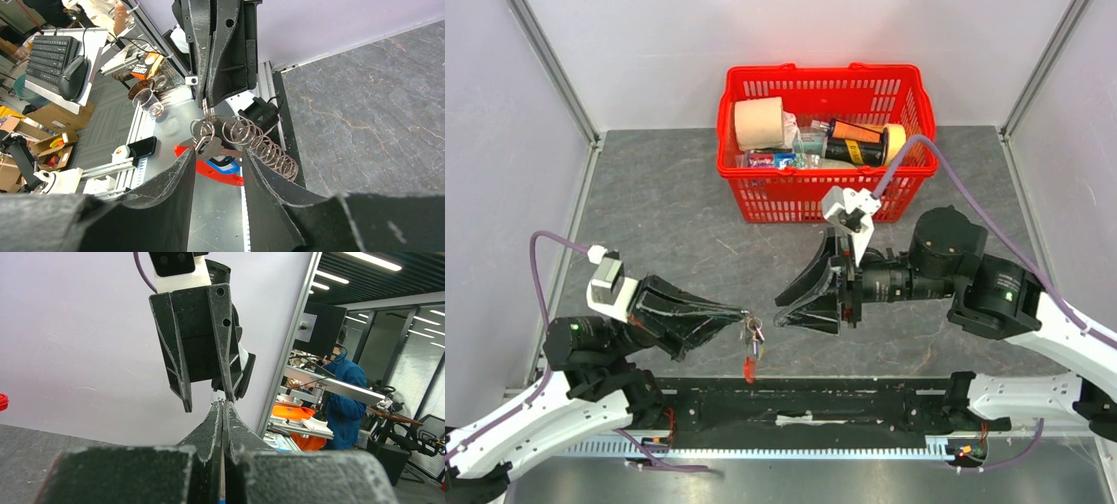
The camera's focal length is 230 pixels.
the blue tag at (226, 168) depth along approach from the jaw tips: 2.4 centimeters
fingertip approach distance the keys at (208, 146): 1.9 centimeters
